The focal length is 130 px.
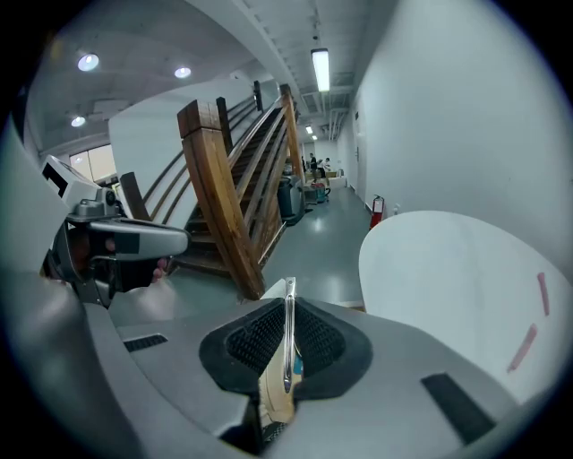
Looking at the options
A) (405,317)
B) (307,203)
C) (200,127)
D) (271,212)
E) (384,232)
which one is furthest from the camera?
(307,203)

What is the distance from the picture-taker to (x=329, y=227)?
1984 mm

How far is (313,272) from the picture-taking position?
1253mm

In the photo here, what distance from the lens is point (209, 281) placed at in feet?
4.158

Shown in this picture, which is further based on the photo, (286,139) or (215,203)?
(286,139)

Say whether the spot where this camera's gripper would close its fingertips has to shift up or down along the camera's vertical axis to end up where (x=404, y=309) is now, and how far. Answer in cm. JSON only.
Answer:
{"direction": "down", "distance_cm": 3.2}

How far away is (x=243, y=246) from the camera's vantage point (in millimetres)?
817

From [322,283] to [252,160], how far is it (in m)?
1.205

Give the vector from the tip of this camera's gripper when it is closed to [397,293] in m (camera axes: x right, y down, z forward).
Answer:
(0.135, 0.021, 0.027)

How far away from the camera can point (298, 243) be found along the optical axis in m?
1.719

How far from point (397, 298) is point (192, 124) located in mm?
884

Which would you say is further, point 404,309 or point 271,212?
point 271,212

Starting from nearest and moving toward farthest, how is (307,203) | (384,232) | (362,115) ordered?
(384,232) < (362,115) < (307,203)

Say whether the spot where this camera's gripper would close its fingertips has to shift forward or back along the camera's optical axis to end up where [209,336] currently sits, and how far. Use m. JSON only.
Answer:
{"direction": "back", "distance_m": 0.059}

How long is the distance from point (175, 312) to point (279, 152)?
236.6cm

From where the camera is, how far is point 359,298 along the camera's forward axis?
917 mm

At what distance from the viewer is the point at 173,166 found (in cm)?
145.3

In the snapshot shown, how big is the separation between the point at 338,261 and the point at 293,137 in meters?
2.225

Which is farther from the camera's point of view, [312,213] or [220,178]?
[312,213]

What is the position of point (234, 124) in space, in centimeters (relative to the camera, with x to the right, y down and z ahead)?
(-137.9, -260.0, 260.1)

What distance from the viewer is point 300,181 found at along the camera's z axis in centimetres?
220.6

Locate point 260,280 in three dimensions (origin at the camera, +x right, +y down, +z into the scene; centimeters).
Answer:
(-24.7, 37.0, 101.5)

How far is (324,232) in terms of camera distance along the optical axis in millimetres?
1871

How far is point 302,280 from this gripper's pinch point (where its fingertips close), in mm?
1146

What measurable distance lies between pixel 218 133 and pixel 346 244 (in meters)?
1.569

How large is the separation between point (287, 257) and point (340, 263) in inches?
22.33

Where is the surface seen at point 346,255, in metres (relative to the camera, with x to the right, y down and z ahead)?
(0.588, 0.237, 1.382)
